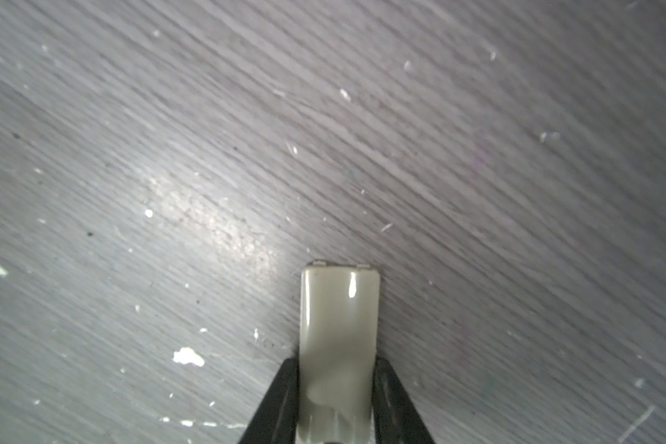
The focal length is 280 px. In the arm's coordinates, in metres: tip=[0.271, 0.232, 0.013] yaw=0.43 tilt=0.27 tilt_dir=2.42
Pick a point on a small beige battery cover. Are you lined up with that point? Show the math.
Small beige battery cover: pixel (338, 318)
Where the gripper would land: (334, 372)
Offset right in the picture ≈ 0.002 m
Offset up in the picture ≈ 0.021 m
Picture right, in the arm's axes = (cos(yaw), sin(yaw)) = (cos(0.43), sin(0.43)) = (0.909, 0.417)
Picture up, in the arm's axes = (-sin(yaw), cos(yaw)) = (-0.417, 0.909)
Move = offset right * picture right + offset up * picture up = 0.002 * (0.909, 0.417) + 0.021 * (-0.417, 0.909) = (-0.007, 0.020) m
Target = tip + move = (0.271, 0.232) + (-0.007, 0.020) = (0.264, 0.252) m
Distance to move = sqrt((-0.007)^2 + 0.020^2) = 0.021 m
Lined up (within 0.02 m)? 0.021 >= 0.02, so no
